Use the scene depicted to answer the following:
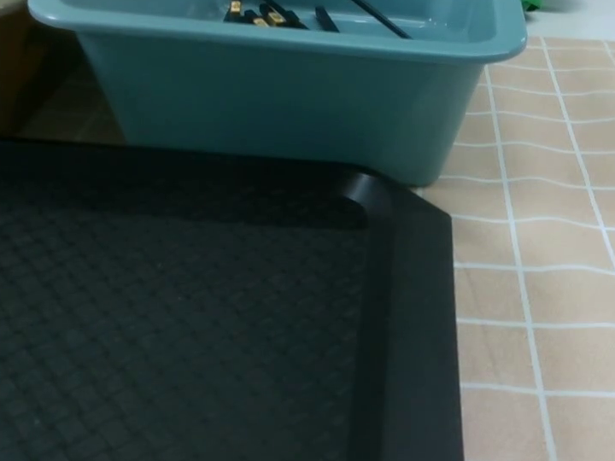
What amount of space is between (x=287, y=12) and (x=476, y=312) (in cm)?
34.8

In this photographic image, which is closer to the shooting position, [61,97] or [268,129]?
[268,129]

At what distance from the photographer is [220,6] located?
62.4 cm

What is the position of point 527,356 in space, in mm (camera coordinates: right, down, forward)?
(94, 54, 324)

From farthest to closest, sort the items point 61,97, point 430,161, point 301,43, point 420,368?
point 61,97
point 430,161
point 301,43
point 420,368

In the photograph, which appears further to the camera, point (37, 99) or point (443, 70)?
point (37, 99)

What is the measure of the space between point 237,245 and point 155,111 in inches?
3.24

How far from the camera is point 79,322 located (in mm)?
336

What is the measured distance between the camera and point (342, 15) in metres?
0.62

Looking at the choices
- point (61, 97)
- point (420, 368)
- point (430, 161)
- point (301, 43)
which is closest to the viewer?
point (420, 368)

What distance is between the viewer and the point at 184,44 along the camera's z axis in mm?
367

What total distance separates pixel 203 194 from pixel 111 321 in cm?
9.8

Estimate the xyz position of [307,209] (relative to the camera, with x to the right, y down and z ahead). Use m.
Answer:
(0.000, -0.011, 0.404)

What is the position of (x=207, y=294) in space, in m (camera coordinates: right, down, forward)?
(-0.043, 0.029, 0.350)

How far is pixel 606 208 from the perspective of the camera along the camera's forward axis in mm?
415

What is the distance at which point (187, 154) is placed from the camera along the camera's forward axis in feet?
1.38

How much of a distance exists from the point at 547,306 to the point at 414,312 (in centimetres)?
8.4

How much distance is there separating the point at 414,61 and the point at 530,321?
130 millimetres

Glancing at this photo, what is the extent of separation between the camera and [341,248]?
38.0 cm

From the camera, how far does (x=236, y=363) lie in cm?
31.6

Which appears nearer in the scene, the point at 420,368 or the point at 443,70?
the point at 420,368

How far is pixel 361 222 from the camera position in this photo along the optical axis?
0.40 meters
